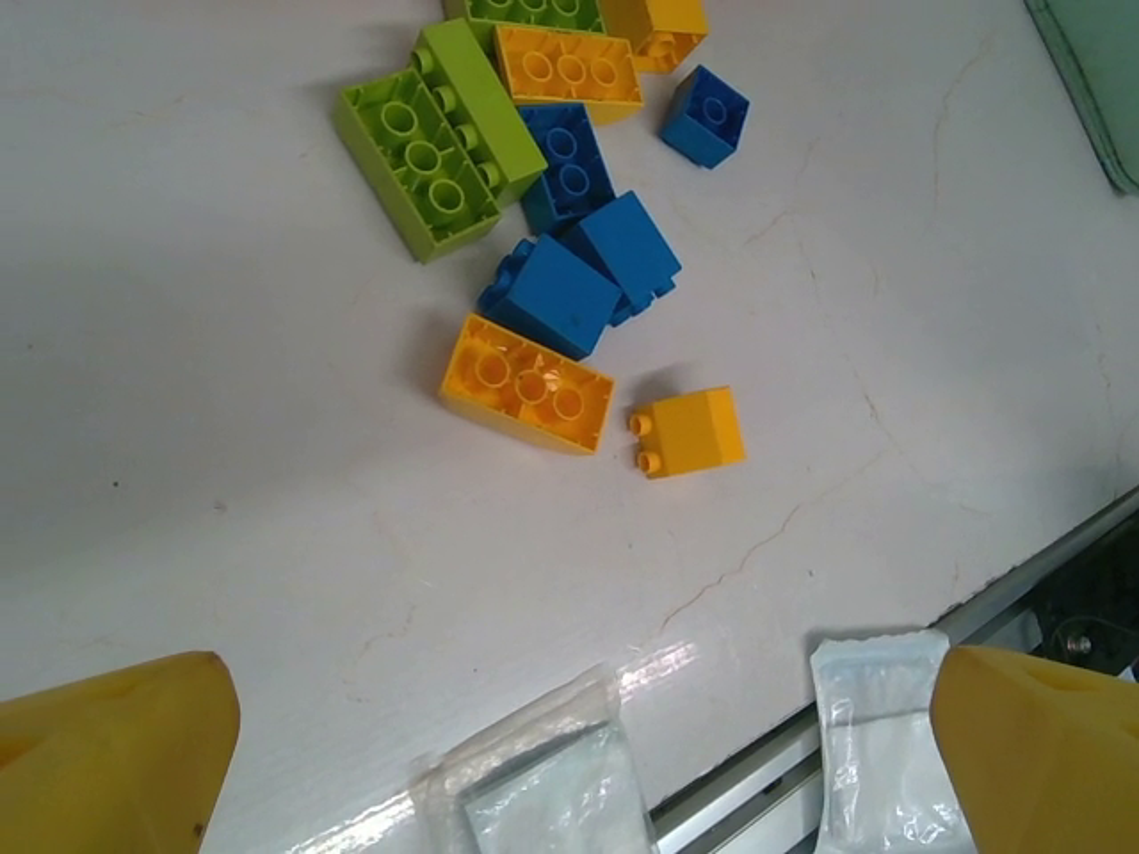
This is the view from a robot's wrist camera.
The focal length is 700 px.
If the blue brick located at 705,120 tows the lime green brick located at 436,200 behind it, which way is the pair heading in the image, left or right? Right.
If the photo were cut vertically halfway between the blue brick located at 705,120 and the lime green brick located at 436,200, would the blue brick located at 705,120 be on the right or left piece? Right.
